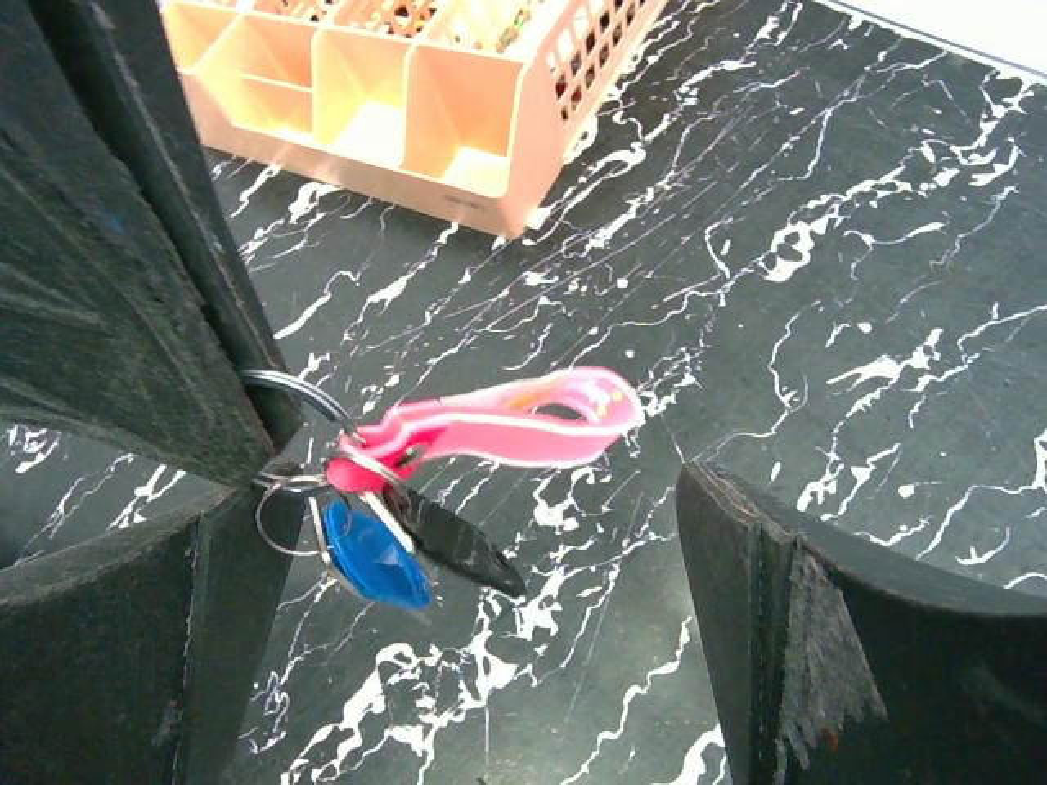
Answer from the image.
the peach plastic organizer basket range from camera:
43.0 cm.
